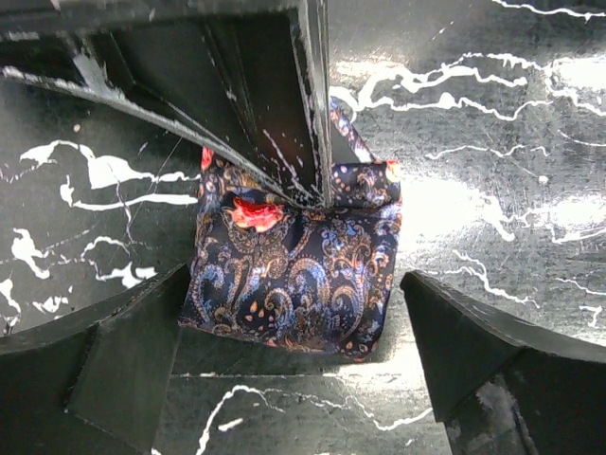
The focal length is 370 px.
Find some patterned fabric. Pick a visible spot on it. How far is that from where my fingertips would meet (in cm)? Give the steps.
Where the fingertips would meet: pixel (299, 279), depth ~ 14.9 cm
Patterned fabric: pixel (287, 277), depth ~ 12.2 cm
Forward = object depth - fingertip depth = 12.2 - 14.9 = -2.7 cm
Right of the fingertips ~ -0.4 cm
Down from the fingertips ~ -0.4 cm
Total distance = sqrt(forward**2 + right**2 + down**2) = sqrt((-2.7)**2 + (-0.4)**2 + (-0.4)**2) = 2.8 cm
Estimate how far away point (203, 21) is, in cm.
7.6
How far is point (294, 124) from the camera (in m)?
0.103
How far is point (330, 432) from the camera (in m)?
0.167
